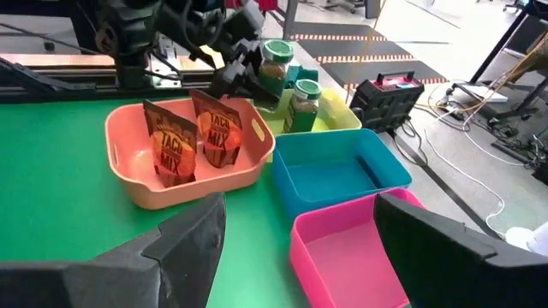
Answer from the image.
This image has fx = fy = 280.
> How big is the sideways gap from the hand to the jar located at (276, 59), and which way?
Maybe 1.5 centimeters to the left.
> Distance the end effector must still advance to draw level with the jar located at (276, 59)?
About 33.8 centimeters.
> Check the wrist cam and decide if the hand goes up or down to aim at the jar located at (276, 59).
Up, toward the jar located at (276, 59).
